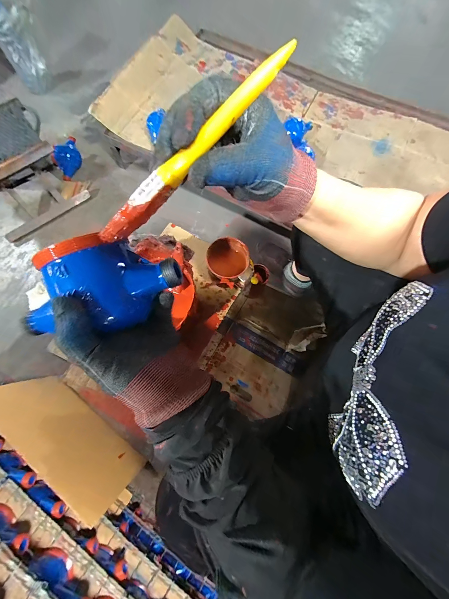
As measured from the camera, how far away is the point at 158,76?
0.988 m

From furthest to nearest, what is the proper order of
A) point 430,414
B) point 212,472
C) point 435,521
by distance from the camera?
point 212,472 → point 430,414 → point 435,521

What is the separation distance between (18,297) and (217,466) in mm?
975

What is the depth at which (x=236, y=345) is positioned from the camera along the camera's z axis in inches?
30.15

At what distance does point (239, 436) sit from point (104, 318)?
0.154m

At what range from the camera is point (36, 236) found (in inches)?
34.94

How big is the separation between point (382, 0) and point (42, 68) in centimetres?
195.8

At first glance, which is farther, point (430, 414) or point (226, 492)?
point (226, 492)

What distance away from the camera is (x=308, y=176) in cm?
22.8

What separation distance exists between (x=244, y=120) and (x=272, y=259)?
2.159 feet

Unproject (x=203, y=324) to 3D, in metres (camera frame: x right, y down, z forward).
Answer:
(-0.051, 0.062, 0.564)

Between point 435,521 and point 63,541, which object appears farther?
point 63,541

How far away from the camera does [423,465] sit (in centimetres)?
15.2

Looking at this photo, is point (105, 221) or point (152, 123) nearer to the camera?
point (152, 123)

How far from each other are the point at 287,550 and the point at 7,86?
1766 mm

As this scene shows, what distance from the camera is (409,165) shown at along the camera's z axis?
2.957 feet

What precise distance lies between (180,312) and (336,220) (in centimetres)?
34.6

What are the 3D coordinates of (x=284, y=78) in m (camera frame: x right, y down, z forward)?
(0.245, -0.901, 1.032)

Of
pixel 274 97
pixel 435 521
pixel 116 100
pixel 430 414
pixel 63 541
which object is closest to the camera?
pixel 435 521

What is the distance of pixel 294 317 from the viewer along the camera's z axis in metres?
0.826

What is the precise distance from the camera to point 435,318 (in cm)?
19.7

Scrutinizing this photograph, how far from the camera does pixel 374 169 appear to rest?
2.952ft

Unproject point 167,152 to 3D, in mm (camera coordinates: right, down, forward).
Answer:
(-41, -105, 176)
